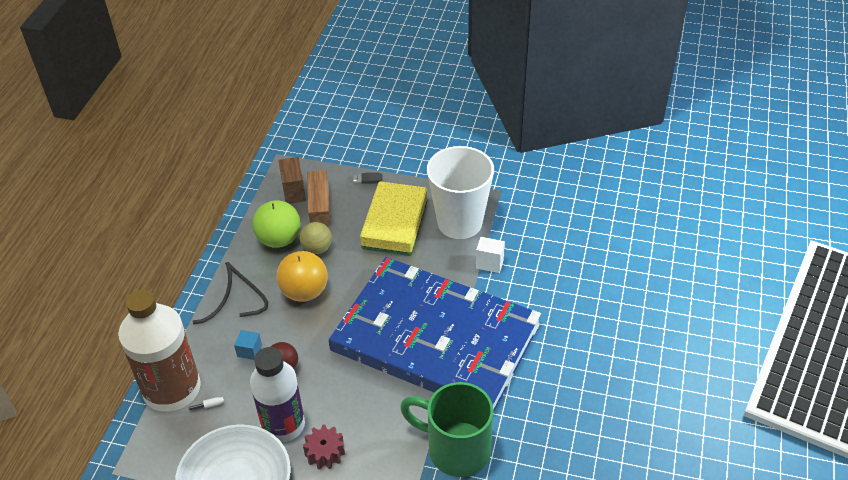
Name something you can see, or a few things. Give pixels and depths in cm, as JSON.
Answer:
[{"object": "block", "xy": [318, 197], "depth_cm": 137.8}]

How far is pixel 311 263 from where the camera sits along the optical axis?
126.0 centimetres

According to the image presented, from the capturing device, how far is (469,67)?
5.296 ft

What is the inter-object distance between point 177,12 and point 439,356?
2.216 meters

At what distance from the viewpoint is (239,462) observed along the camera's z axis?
113.1 cm

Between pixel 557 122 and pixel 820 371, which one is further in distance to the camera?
pixel 557 122

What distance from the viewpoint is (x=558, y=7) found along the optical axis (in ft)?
4.265

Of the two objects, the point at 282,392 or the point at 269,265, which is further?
the point at 269,265

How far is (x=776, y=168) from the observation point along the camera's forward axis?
1.443 meters

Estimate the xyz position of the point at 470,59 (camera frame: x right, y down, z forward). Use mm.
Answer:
(76, -293, 1628)

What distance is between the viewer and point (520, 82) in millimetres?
1386

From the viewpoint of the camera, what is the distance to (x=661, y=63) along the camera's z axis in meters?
1.422

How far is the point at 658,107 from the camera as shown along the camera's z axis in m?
1.485

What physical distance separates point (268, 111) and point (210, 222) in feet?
1.419

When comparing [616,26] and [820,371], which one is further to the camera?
[616,26]

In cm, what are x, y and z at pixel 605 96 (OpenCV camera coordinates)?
(26.1, -20.6, 143.9)

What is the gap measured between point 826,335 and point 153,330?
31.33 inches

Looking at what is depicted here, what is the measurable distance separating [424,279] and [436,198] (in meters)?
0.110
